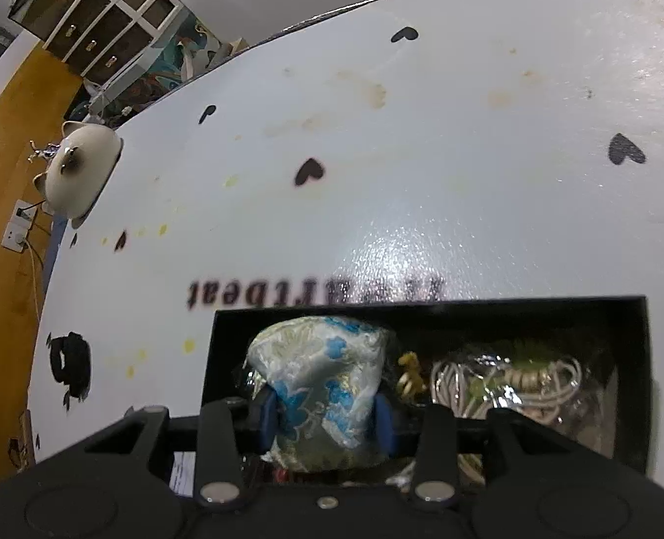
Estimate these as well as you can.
### Need the closer of pixel x=372, y=164 and pixel x=116, y=75 to the camera.
pixel x=372, y=164

### Need the closer of pixel x=214, y=131 and pixel x=42, y=265 to the camera.
pixel x=214, y=131

### Need the closer of pixel x=87, y=299 and pixel x=603, y=123 to the camera.
pixel x=603, y=123

### is pixel x=499, y=92 closer than 5.6 inches to the camera
True or false?
False

### What is the direct line distance between pixel x=116, y=75 and pixel x=214, y=131 in inches? Roughly is fine. Number only.
33

### What's the straight distance from pixel x=87, y=299 over to pixel x=603, y=123 in inches? Roughly is fine. Number only.
24

### what's the real distance pixel x=499, y=92 to pixel x=42, y=265
Give it in inches. Roughly is fine. Number only.
54

